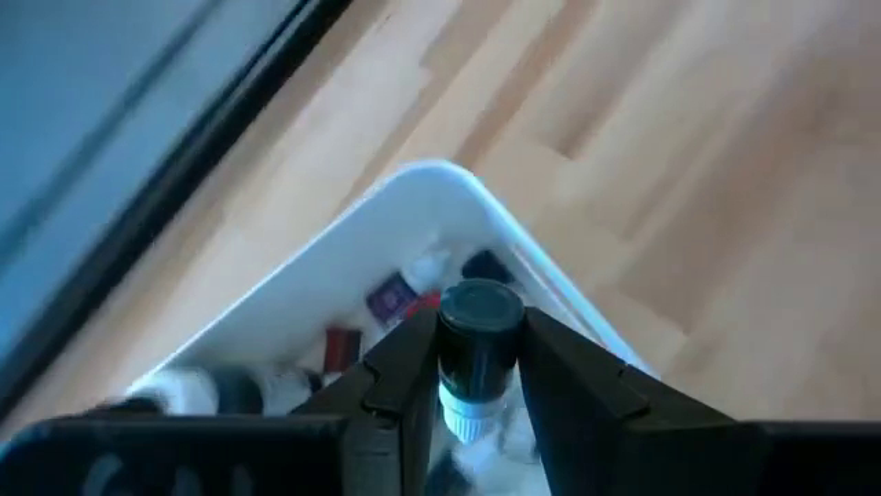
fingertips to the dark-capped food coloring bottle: 0.020 m
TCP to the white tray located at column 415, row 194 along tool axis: 0.073 m
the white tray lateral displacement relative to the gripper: left by 0.021 m
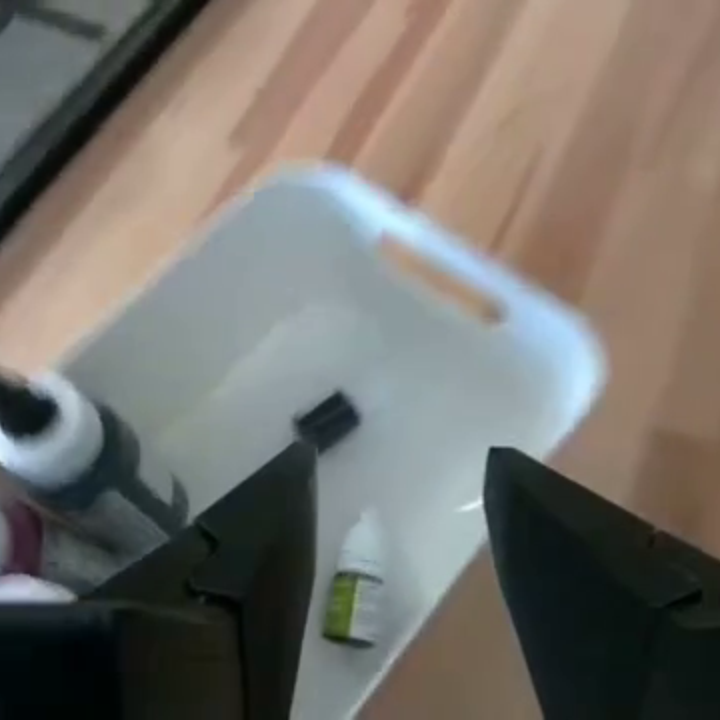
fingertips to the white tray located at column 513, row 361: 0.142 m
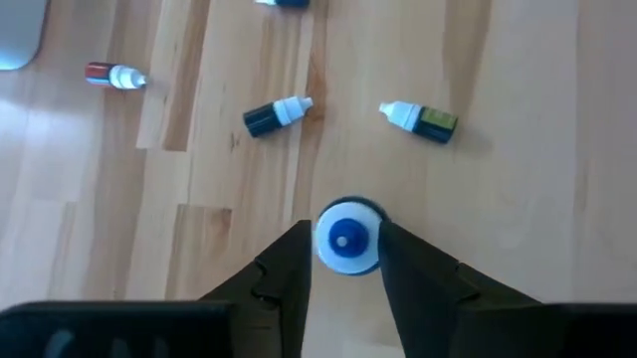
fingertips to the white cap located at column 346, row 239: 0.003 m
